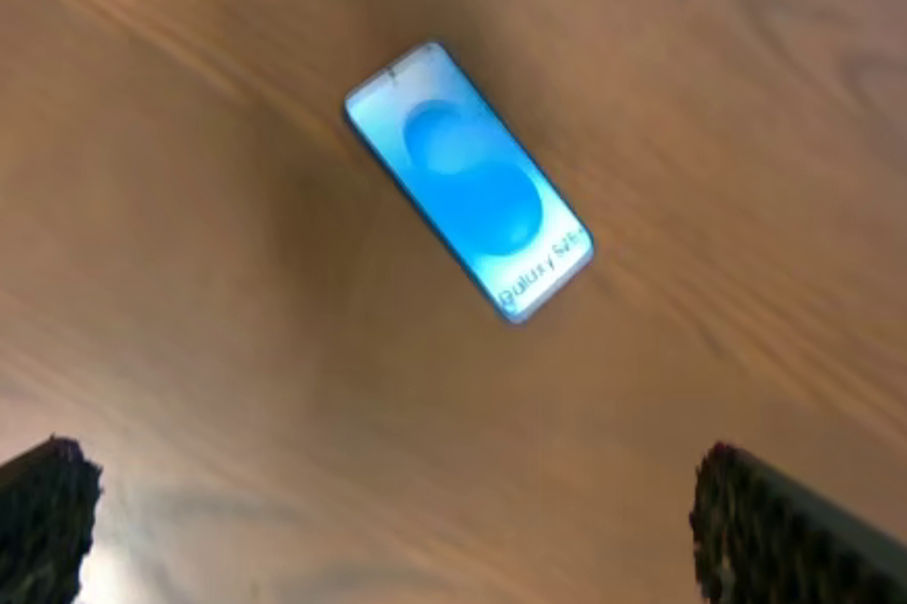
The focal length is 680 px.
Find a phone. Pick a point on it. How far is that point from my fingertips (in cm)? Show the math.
Where the fingertips would meet: at (392, 480), depth ≈ 9.5 cm
Phone: at (480, 189), depth ≈ 38.8 cm
Ahead = object depth - fingertip depth = 38.8 - 9.5 = 29.3 cm
Right of the fingertips ≈ 4.7 cm
Down from the fingertips ≈ -6.3 cm
Total distance = √(ahead² + right² + down²) = √(29.3² + 4.7² + (-6.3)²) = 30.3 cm
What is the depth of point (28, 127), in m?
0.34
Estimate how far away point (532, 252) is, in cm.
39.1
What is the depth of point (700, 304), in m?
0.42
